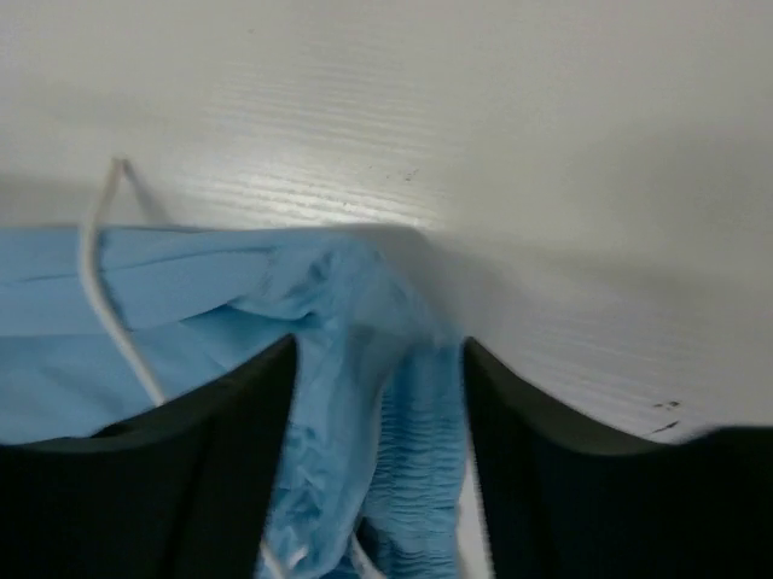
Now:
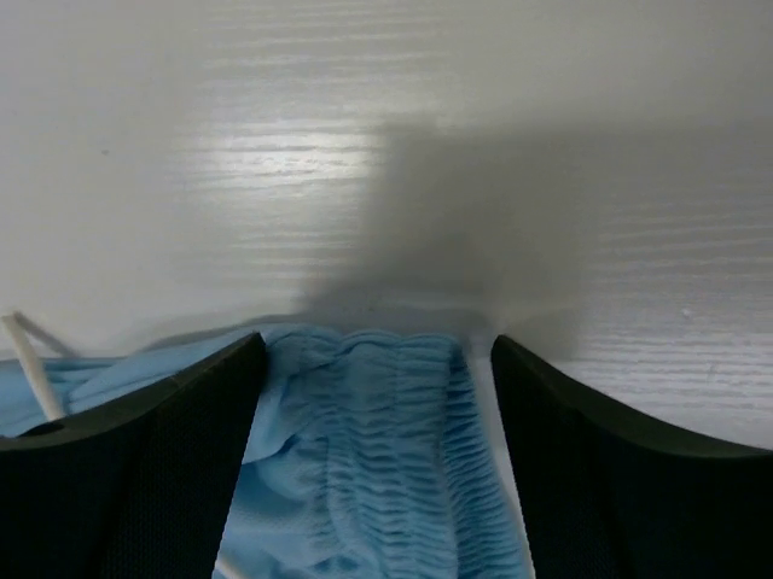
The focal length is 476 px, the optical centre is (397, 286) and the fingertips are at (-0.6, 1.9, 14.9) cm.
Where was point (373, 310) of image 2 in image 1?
[409, 181]
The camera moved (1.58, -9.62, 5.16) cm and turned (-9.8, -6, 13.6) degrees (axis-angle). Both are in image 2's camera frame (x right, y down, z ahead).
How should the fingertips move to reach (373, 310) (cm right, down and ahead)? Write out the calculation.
In image 1: (409, 181)
Lens distortion: small
With the camera's turn undone = (409, 181) rotated by (9.8, 6, -13.6) degrees = (424, 85)
Parallax in y = 85 - 310 = -225 px
Pixels from centre = 85 - 286 = -201 px
Depth = (focal length * move down - pixels from centre * move ahead) / parallax = (476 * (-9.62) - (-201) * 5.16) / (-225) = (-4579.12 - (-1037.16)) / (-225) = -3541.96 / (-225) = 15.7 cm
Right of the camera = (x - centre x) * depth / focal length = (373 - 397) * 15.7 / 476 = -0.8 cm
Down from the camera = (y - centre y) * depth / focal length = (310 - 286) * 15.7 / 476 = 0.8 cm
Offset = (right, down, depth) - fingertips = (-0.8, 0.8, 15.7) - (-0.6, 1.9, 14.9) = (-0.2, -1.1, 0.8) cm
Would the fingertips close on that exact spot? maybe
